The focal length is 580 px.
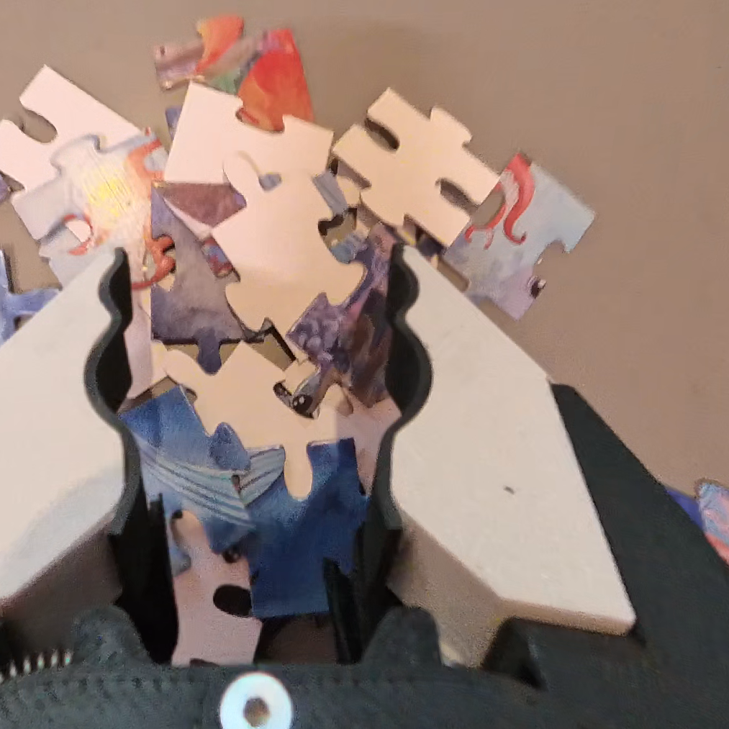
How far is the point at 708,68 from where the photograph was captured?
0.223m

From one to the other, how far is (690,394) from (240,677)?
198 millimetres

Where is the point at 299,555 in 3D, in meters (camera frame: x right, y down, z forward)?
(-0.021, 0.053, 0.171)

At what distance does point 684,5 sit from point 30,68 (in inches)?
8.99

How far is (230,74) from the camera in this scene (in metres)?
0.174

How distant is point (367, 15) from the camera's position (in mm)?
188

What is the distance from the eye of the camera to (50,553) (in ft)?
0.206

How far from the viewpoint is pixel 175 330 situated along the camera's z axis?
0.546 ft

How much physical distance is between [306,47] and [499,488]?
162 mm

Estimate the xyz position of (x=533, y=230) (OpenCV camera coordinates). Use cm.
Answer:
(5.2, -4.6, 20.1)

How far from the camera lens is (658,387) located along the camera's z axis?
211 millimetres

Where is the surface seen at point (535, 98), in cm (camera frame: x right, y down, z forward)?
(5.5, -9.2, 20.4)

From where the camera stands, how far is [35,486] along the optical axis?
6.9 centimetres

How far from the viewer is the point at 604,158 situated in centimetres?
20.9

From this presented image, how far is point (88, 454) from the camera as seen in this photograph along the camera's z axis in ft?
0.244
